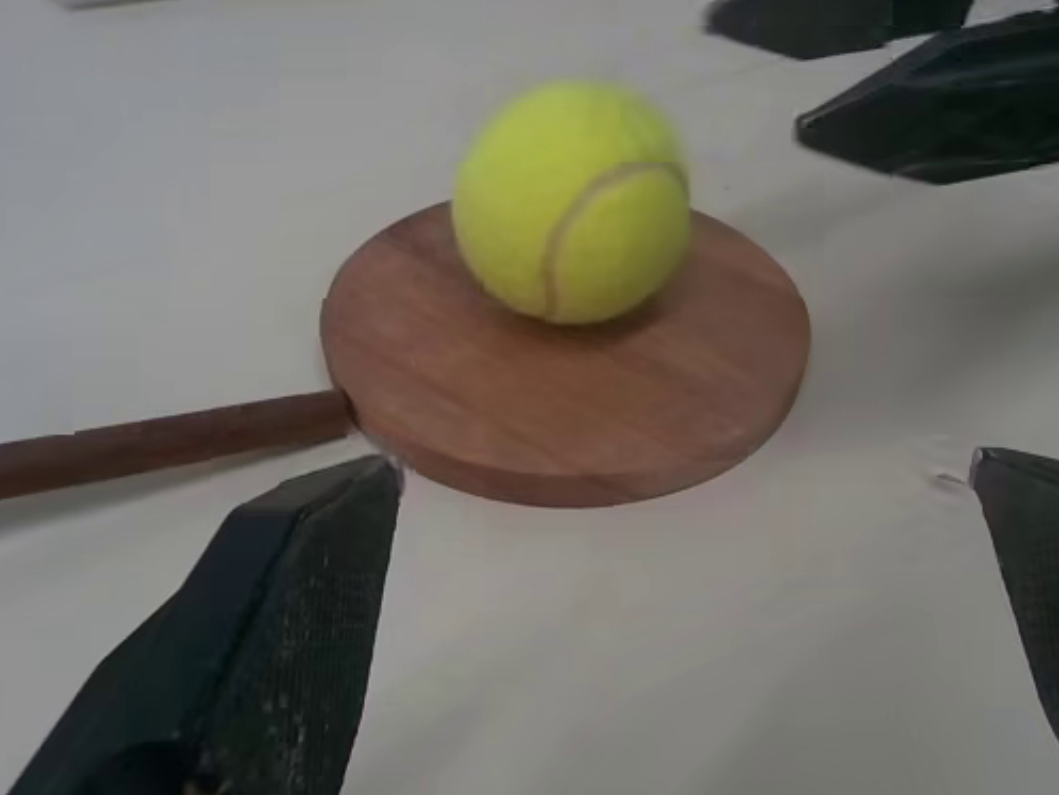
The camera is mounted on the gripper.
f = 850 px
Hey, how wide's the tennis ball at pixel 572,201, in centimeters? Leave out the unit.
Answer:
6.2
